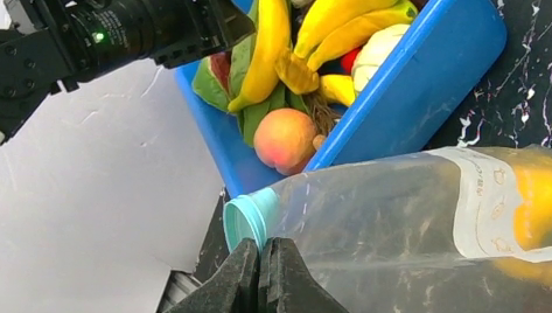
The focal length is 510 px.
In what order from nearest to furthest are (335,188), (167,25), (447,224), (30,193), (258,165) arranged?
1. (335,188)
2. (447,224)
3. (167,25)
4. (258,165)
5. (30,193)

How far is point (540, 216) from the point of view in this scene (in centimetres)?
23.3

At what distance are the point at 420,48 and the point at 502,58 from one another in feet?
0.38

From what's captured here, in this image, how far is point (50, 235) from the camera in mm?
685

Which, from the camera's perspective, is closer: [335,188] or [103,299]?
[335,188]

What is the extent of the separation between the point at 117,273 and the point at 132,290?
0.122 ft

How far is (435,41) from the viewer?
40.0 cm

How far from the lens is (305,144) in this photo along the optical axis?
543 millimetres

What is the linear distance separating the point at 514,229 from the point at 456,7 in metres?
0.23

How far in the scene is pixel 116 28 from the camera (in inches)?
15.65

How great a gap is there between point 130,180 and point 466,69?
489 millimetres

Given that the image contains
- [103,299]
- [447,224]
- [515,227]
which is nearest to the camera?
[447,224]

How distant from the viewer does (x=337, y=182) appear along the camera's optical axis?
0.586 feet

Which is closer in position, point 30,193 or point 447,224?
point 447,224

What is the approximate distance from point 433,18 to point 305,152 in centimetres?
21.1

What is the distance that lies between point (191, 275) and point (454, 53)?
0.53 metres

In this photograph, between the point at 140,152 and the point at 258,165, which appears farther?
the point at 140,152

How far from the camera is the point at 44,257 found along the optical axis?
68.5 centimetres

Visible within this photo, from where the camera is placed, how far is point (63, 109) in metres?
0.67

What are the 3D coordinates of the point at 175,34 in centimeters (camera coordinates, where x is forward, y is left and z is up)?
(45.4, 8.8, 10.6)

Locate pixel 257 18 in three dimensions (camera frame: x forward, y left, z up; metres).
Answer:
(0.624, 0.022, 0.166)

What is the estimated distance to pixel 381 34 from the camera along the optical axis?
456mm

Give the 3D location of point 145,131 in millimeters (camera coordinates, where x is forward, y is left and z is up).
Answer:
(737, 187, 35)
